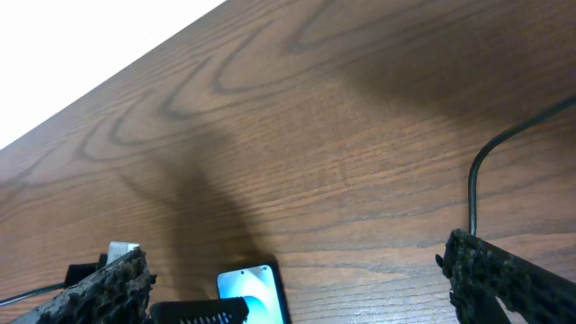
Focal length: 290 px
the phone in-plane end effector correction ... 33 millimeters to the left, 162 millimeters down.
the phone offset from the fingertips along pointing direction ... 143 millimeters.
